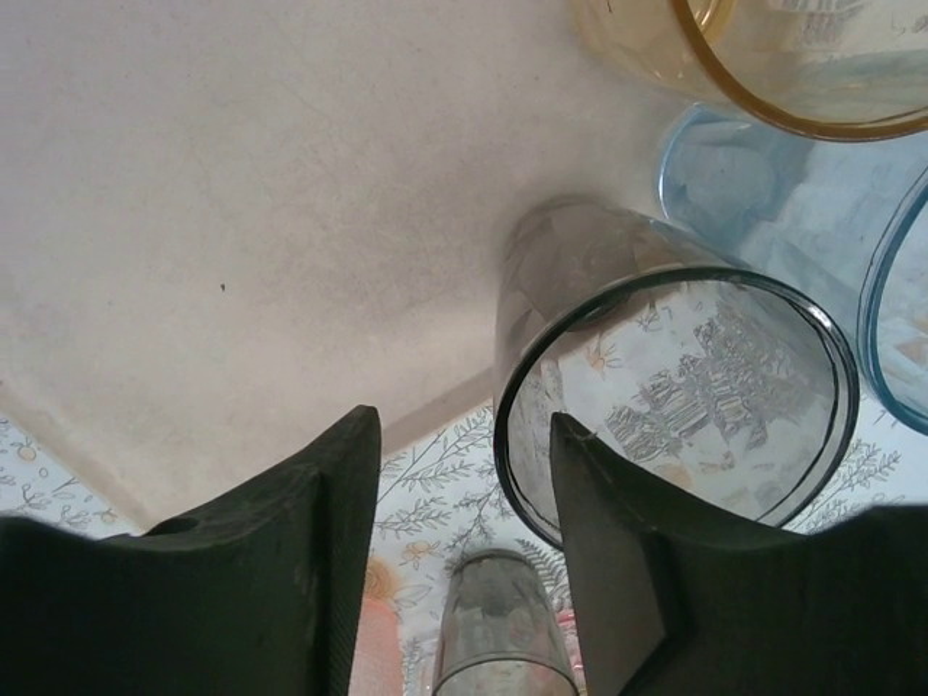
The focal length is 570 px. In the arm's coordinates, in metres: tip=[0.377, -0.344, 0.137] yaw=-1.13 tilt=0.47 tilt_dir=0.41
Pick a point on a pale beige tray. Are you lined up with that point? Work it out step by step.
Pale beige tray: pixel (263, 199)
Spot straight below the gripper: (461, 287)
Error right in the picture ≈ -0.085 m
Error up in the picture ≈ 0.041 m
Picture right, in the arm's axes = (cos(yaw), sin(yaw)) = (cos(-1.13), sin(-1.13)) = (0.427, -0.904)
Picture up, in the arm's axes = (-sin(yaw), cos(yaw)) = (0.904, 0.427)
Move = error right * picture right + error up * picture up = -0.085 * (0.427, -0.904) + 0.041 * (0.904, 0.427) = (0.001, 0.094) m
Target = tip + move = (0.377, -0.344) + (0.001, 0.094) = (0.378, -0.250) m
Distance to move = sqrt(0.001^2 + 0.094^2) = 0.094 m
Lined up (within 0.02 m)? 0.094 >= 0.02, so no
